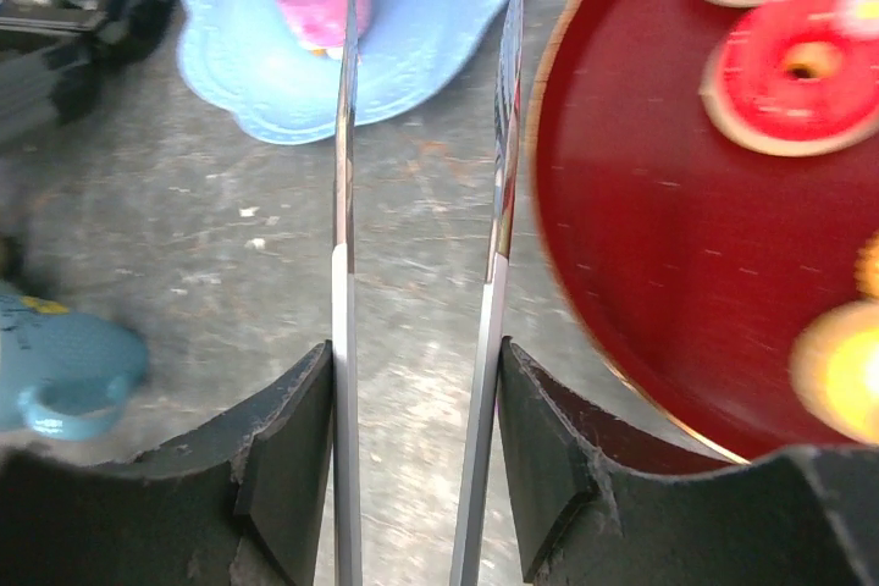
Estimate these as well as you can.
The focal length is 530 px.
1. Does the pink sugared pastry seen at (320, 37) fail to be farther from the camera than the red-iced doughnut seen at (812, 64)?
No
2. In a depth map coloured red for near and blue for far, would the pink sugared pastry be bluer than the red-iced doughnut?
Yes
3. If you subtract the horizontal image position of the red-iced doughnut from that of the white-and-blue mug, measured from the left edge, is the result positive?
No
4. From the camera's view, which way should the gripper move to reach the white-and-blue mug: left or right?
Left
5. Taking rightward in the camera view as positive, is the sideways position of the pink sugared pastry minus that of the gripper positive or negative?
Negative
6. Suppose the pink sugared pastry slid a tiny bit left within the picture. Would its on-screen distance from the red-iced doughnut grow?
Yes
